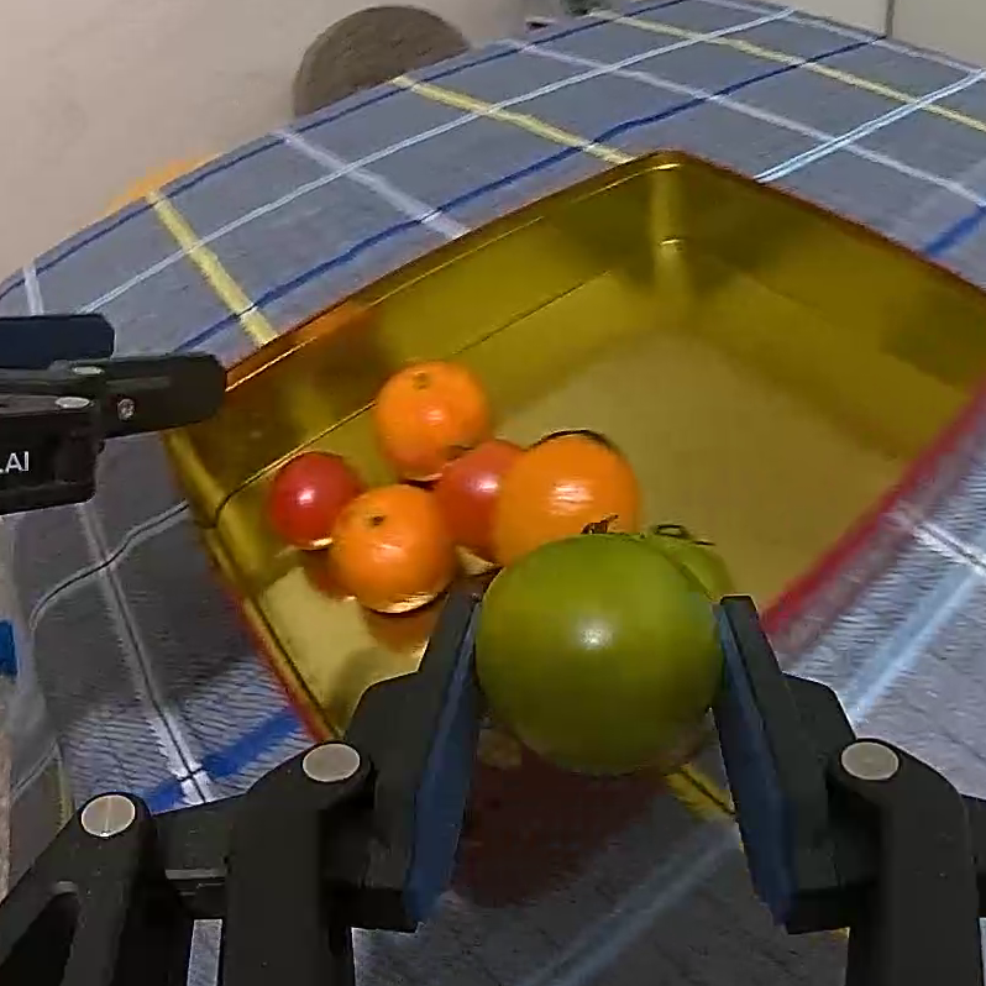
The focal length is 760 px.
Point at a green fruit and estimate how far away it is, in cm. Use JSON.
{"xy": [597, 640], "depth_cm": 9.8}
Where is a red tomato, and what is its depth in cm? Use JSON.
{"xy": [308, 496], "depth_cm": 22.2}
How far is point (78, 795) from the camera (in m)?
0.172
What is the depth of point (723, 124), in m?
0.444
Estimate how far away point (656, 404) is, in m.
0.271
